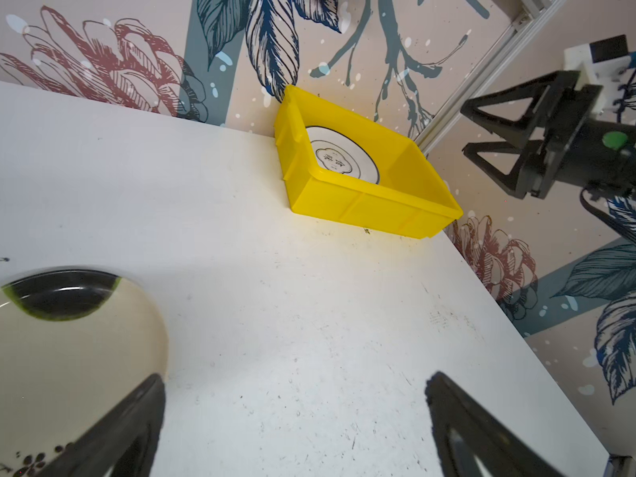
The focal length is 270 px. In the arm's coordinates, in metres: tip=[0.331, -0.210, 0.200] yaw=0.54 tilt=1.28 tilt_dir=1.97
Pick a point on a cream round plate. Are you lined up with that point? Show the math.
Cream round plate: pixel (43, 353)
Going straight down, the gripper lands at: (186, 462)
Offset right in the picture ≈ -0.127 m
Offset up in the picture ≈ 0.059 m
Picture right, in the arm's axes = (cos(yaw), sin(yaw)) = (cos(0.54), sin(0.54)) = (0.858, 0.514)
Picture up, in the arm's axes = (-sin(yaw), cos(yaw)) = (-0.514, 0.858)
Move = offset right * picture right + offset up * picture up = -0.127 * (0.858, 0.514) + 0.059 * (-0.514, 0.858) = (-0.139, -0.015) m
Target = tip + move = (0.331, -0.210) + (-0.139, -0.015) = (0.192, -0.225) m
Length of the move = sqrt((-0.139)^2 + (-0.015)^2) = 0.140 m
Lined up (within 0.02 m)? 0.140 >= 0.02, so no
